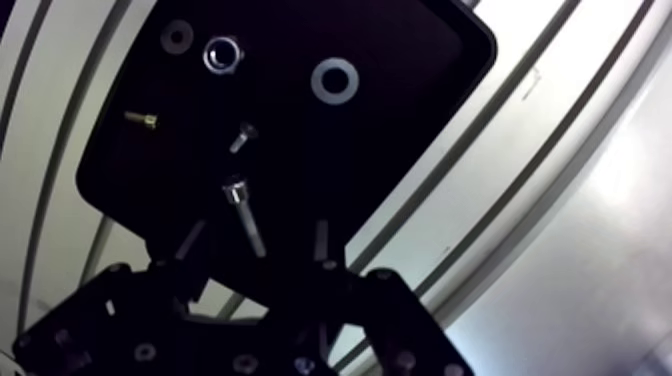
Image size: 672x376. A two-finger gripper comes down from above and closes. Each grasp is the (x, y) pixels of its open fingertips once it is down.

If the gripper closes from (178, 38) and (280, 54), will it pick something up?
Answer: Yes

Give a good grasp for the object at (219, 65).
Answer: [[218, 15], [234, 94]]

